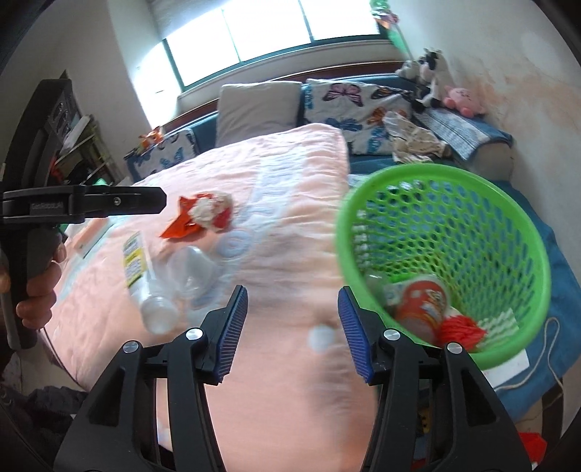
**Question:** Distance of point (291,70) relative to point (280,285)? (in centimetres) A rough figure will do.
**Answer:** 193 centimetres

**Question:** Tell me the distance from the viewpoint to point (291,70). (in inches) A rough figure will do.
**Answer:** 59 inches

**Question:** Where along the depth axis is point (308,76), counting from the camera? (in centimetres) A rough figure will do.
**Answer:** 128 centimetres

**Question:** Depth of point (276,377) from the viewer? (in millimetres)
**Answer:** 146 millimetres

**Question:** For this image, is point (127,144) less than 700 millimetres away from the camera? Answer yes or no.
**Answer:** no

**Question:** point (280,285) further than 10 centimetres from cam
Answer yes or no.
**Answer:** yes

